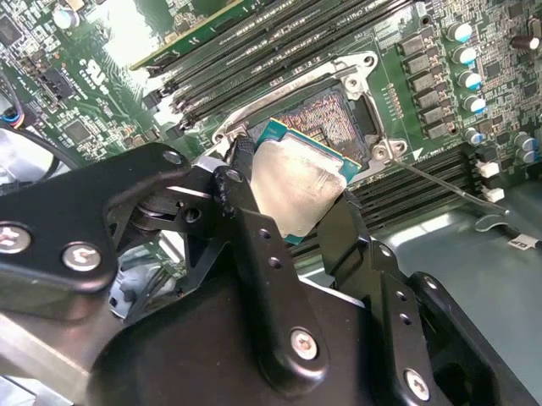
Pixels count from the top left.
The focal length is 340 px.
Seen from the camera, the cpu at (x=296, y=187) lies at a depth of 143 mm.
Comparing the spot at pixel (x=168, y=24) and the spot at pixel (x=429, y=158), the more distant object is the spot at pixel (x=429, y=158).
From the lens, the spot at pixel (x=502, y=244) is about 197 mm away.
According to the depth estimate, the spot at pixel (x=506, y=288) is 175 mm from the camera.
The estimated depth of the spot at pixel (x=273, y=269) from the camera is 75 mm.
